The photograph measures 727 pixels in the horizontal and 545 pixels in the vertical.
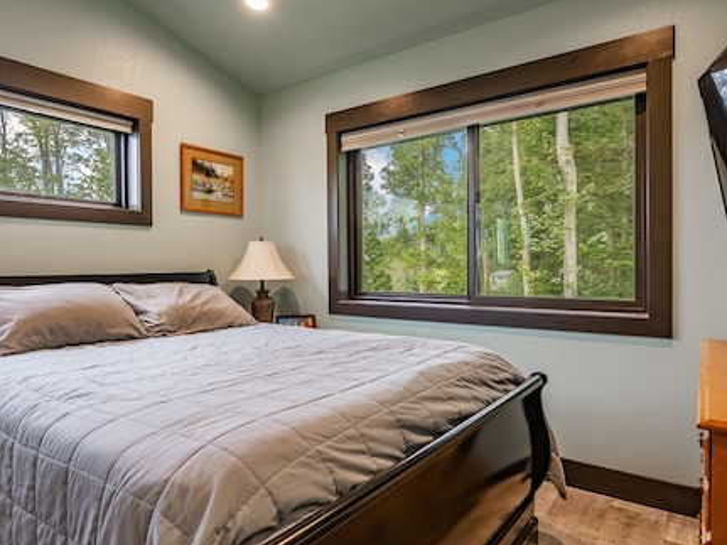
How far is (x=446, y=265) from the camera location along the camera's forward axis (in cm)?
309

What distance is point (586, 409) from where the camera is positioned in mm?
2462

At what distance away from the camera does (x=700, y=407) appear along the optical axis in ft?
3.34

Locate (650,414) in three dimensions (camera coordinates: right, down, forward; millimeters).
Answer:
(1308, 657, 2311)

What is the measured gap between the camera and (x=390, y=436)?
1.16m

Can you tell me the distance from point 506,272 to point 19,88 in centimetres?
287

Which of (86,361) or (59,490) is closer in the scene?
(59,490)

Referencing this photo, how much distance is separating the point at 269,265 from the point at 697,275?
2.40 m

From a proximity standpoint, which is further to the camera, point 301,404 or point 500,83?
point 500,83

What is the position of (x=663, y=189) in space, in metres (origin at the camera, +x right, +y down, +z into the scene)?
(1.34, -0.37, 2.28)

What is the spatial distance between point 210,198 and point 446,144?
1.70 m

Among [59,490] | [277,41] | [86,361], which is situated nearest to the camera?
[59,490]

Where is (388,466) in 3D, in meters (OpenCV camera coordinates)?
(0.05, 0.45, 1.10)

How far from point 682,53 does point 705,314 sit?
1.16 metres

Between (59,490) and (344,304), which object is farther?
(344,304)

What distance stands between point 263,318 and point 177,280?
0.65 metres

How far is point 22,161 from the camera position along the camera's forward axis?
2.53 m

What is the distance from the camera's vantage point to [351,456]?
1.02 m

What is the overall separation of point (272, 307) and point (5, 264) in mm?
1632

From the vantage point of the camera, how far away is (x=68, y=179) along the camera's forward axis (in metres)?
2.75

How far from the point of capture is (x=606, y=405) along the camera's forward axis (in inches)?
94.9

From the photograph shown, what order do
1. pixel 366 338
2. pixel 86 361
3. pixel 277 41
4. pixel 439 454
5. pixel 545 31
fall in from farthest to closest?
pixel 277 41
pixel 545 31
pixel 366 338
pixel 86 361
pixel 439 454

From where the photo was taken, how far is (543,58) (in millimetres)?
2581
